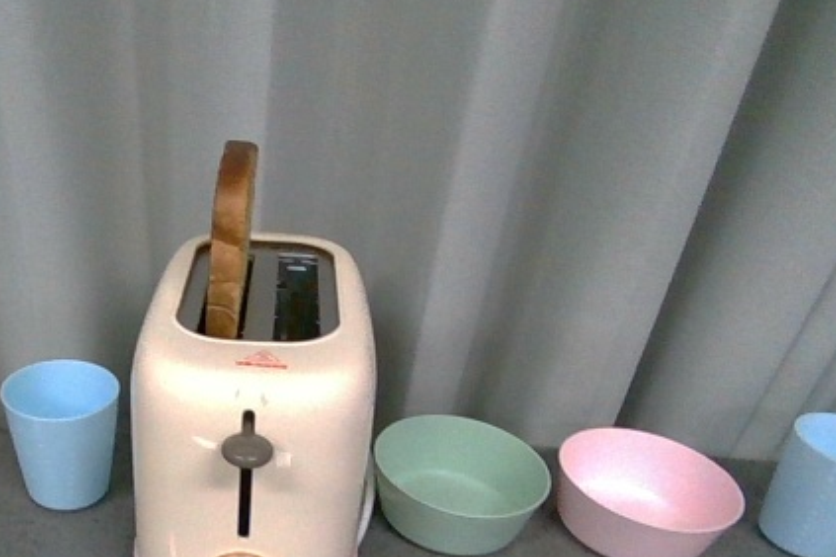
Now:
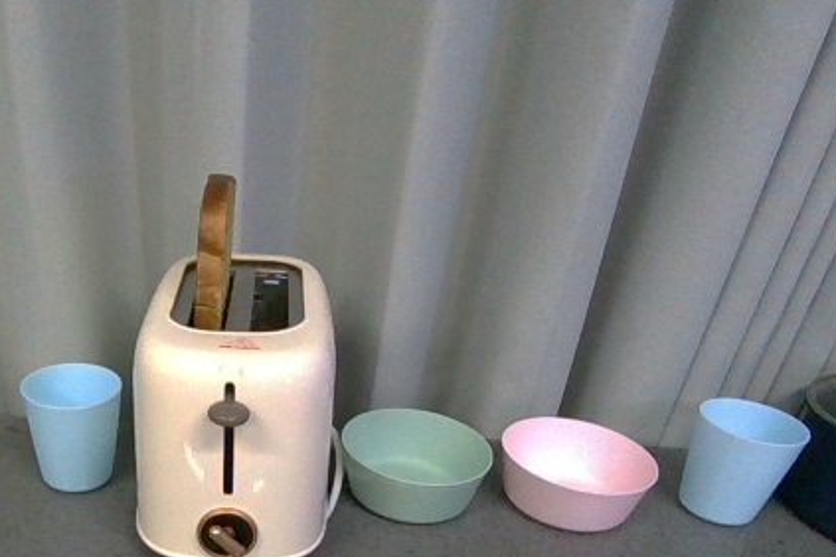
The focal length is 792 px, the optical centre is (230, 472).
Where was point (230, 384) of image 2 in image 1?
[249, 411]
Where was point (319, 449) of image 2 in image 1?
[352, 486]
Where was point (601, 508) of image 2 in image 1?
[676, 544]
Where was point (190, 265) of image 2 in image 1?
[202, 247]
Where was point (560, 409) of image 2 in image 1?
[621, 411]
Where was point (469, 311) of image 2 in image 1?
[521, 302]
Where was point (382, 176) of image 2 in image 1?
[430, 144]
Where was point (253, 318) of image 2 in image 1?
[276, 317]
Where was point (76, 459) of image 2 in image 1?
[66, 474]
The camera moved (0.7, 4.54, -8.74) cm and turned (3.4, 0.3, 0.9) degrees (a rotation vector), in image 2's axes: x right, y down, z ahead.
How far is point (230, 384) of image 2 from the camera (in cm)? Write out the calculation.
Same point in image 1: (249, 411)
Lens distortion: small
Corrected for the turn = (249, 411) rotated by (-3.4, -0.3, -0.9) degrees = (244, 458)
Shift in y = 458 - 384 = 74 px
Pixels from centre = 458 - 472 = -14 px
Depth = (focal length · move down - pixels from centre · move ahead) / shift = (792 · 4.54 - (-14) · (-8.74)) / 74 = (3595.68 - 122.36) / 74 = 3473.32 / 74 = 46.9 cm
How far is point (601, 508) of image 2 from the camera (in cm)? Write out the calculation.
Same point in image 1: (676, 544)
Lens distortion: small
Corrected for the turn = (676, 544) rotated by (-3.4, -0.3, -0.9) degrees = (675, 584)
Shift in y = 584 - 508 = 76 px
Pixels from centre = 584 - 472 = 112 px
Depth = (focal length · move down - pixels from centre · move ahead) / shift = (792 · 4.54 - 112 · (-8.74)) / 76 = (3595.68 - (-978.88)) / 76 = 4574.56 / 76 = 60.2 cm
